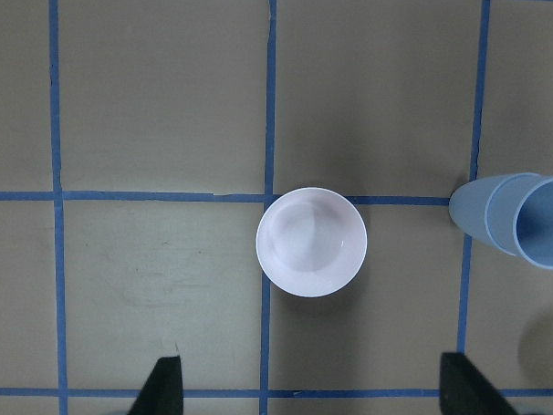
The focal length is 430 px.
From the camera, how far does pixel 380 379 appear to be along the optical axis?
0.53 metres

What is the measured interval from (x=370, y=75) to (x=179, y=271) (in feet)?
1.01

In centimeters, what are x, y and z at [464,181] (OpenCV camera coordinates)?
(21.6, -3.1, 49.0)

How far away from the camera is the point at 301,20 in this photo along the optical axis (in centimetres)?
45.6

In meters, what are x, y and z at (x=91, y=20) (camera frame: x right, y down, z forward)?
(-0.195, -0.197, 0.451)

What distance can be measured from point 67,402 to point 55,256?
179 mm

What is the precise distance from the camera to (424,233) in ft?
1.63

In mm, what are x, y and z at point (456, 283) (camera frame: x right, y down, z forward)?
(216, 91, 509)

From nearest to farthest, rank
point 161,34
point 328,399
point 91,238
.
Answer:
point 161,34 → point 91,238 → point 328,399

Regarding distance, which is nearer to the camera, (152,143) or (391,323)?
(152,143)

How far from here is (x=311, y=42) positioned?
0.46 metres

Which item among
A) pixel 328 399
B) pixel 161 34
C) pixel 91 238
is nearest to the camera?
pixel 161 34

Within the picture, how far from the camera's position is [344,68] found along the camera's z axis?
465mm

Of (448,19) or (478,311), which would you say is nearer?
(448,19)

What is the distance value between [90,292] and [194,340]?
13.3 cm

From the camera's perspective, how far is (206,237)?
49.1 centimetres

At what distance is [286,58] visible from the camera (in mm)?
462

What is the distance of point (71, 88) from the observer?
0.46 meters

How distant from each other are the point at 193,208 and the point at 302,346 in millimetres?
211

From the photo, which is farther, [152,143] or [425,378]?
[425,378]

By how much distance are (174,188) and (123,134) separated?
0.08m

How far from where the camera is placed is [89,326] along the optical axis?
1.649 feet

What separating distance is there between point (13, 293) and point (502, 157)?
0.58 metres
